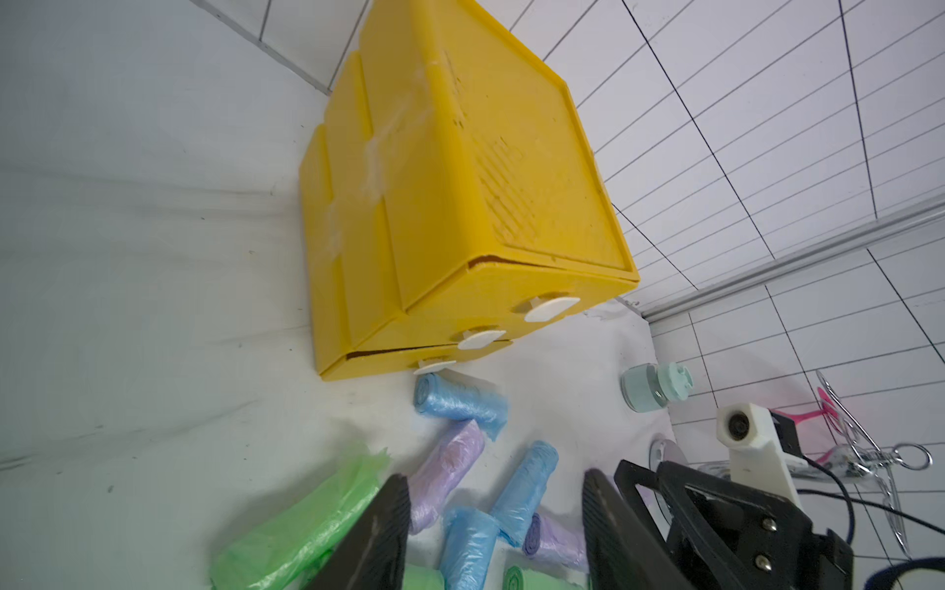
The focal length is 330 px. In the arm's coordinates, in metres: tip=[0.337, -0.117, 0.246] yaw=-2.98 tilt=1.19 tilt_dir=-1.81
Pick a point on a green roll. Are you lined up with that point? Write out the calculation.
Green roll: at (290, 544)
Where the gripper would land if lowered vertically: (265, 504)
Error right in the picture ≈ 0.013 m
Error up in the picture ≈ -0.021 m
Picture right, in the arm's axes = (cos(yaw), sin(yaw)) = (cos(-2.98), sin(-2.98)) = (-0.987, -0.161)
Picture up, in the arm's axes = (-sin(yaw), cos(yaw)) = (0.161, -0.987)
Move = error right × picture right + error up × picture up = 0.013 × (-0.987, -0.161) + (-0.021) × (0.161, -0.987) = (-0.016, 0.019) m
New position = tip + move = (0.337, -0.117) + (-0.016, 0.019) = (0.321, -0.098) m
Distance to move = √((-0.016)² + 0.019²) = 0.025 m
Lined up (within 0.02 m)? 0.025 ≥ 0.02, so no
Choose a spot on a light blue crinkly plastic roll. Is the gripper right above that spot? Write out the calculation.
Light blue crinkly plastic roll: at (470, 527)
Where the gripper would land if lowered vertically: (265, 504)
Error right in the picture ≈ 0.166 m
Error up in the picture ≈ -0.016 m
Picture right, in the arm's axes = (cos(yaw), sin(yaw)) = (cos(-2.98), sin(-2.98)) = (-0.987, -0.161)
Picture up, in the arm's axes = (-sin(yaw), cos(yaw)) = (0.161, -0.987)
Move = error right × picture right + error up × picture up = 0.166 × (-0.987, -0.161) + (-0.016) × (0.161, -0.987) = (-0.166, -0.011) m
New position = tip + move = (0.337, -0.117) + (-0.166, -0.011) = (0.171, -0.128) m
Distance to move = √((-0.166)² + (-0.011)²) = 0.166 m
Lined up (within 0.02 m)? 0.166 ≥ 0.02, so no
